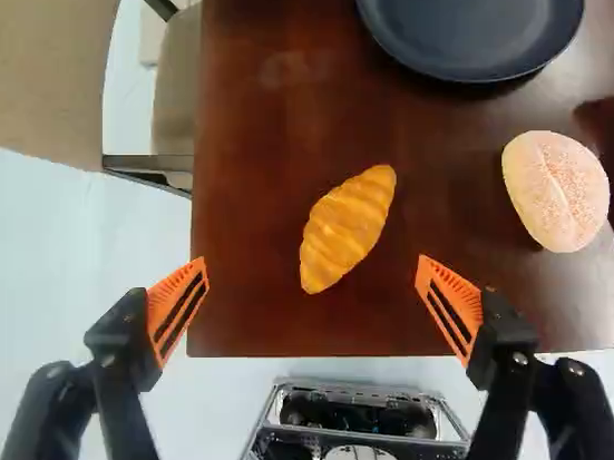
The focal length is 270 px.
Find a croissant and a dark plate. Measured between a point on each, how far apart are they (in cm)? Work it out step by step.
Croissant: at (348, 227), depth ≈ 23.7 cm
Dark plate: at (470, 3), depth ≈ 30.6 cm
Offset in the image plane ≈ 30.0 cm
Depth offset = 30.6 - 23.7 = 6.9 cm
Distance = √(offset in the image plane² + depth offset²) = √(30.0² + 6.9²) = 30.8 cm
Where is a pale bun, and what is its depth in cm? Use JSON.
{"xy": [555, 191], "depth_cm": 21.8}
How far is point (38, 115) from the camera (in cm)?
38.3
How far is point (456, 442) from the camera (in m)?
0.637
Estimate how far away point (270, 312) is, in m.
0.273
